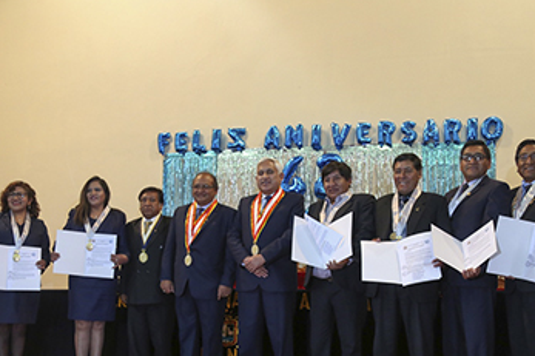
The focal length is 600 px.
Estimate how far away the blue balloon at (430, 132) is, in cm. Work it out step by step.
Edge pixels: (431, 118), (430, 144)
Real span ≈ 29.2 cm
Span in the image = sqrt((431 - 430)^2 + (144 - 118)^2) = 26 px
Distance = focal length * real span / span in the image = 600 * 29.2 / 26 = 673.8 cm
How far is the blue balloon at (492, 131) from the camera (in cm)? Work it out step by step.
Edge pixels: (491, 116), (491, 144)
Real span ≈ 30.8 cm
Span in the image = 144 - 116 = 28 px
Distance = focal length * real span / span in the image = 600 * 30.8 / 28 = 660.0 cm
